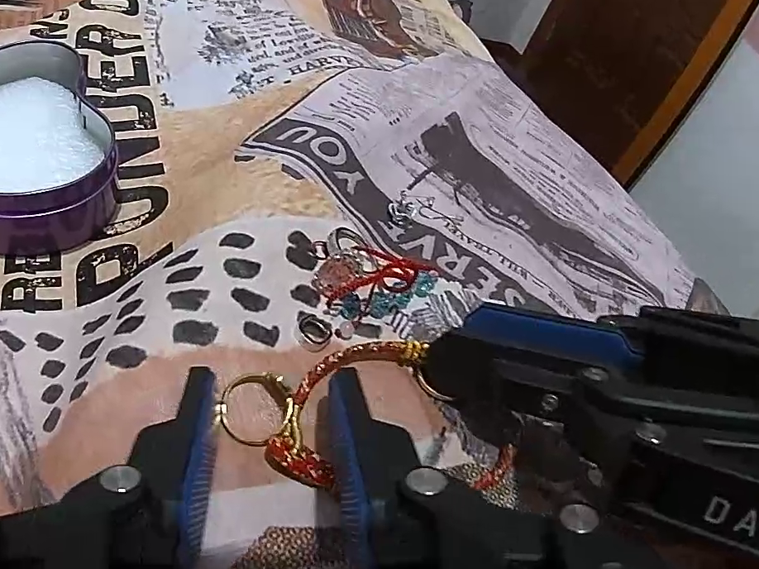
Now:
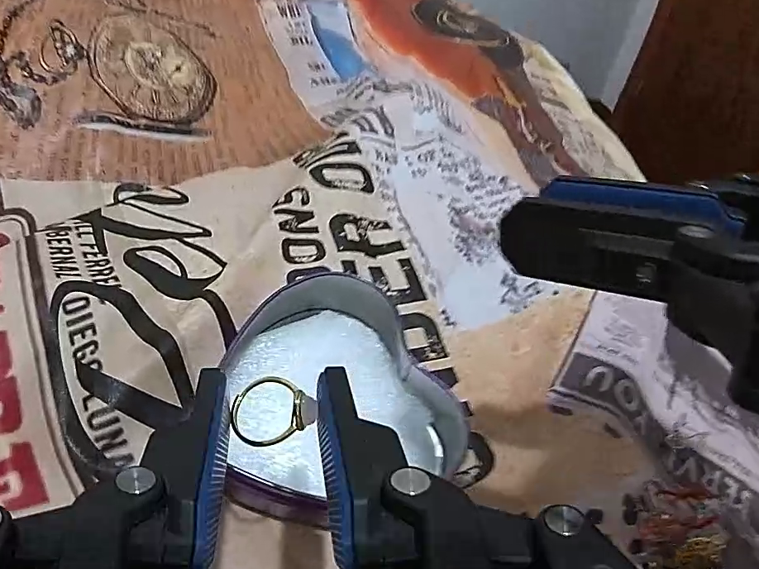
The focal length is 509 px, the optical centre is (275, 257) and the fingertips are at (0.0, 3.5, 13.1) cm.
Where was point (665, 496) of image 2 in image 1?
[368, 255]
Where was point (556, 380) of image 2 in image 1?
[251, 137]
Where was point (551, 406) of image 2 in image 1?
[235, 156]
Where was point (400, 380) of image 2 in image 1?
[81, 128]
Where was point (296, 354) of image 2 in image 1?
out of view
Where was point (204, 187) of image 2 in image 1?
[7, 32]
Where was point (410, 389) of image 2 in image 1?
[88, 135]
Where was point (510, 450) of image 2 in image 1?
[186, 194]
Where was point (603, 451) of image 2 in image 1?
[273, 186]
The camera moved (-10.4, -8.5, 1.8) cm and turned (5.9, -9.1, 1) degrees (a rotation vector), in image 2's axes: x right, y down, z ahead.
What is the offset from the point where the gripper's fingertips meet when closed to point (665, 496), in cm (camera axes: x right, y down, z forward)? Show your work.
Match in image 1: (368, 255)
Lens distortion: too large to triangulate
Depth ~ 14.9 cm
Right of the camera ~ 16.4 cm
Down from the camera ~ 10.1 cm
From the fingertips = (right, down, depth) - fingertips = (16.4, 10.1, 14.9) - (0.0, 3.5, 13.1) = (16.4, 6.6, 1.8) cm
Would closing now pinch that exact spot? no
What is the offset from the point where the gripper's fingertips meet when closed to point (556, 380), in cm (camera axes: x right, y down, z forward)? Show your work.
Match in image 1: (251, 137)
Lens distortion: too large to triangulate
Depth ~ 20.0 cm
Right of the camera ~ 12.7 cm
Down from the camera ~ 5.6 cm
From the fingertips = (right, down, depth) - fingertips = (12.7, 5.6, 20.0) - (0.0, 3.5, 13.1) = (12.7, 2.1, 6.9) cm
Would closing now pinch that exact spot? no
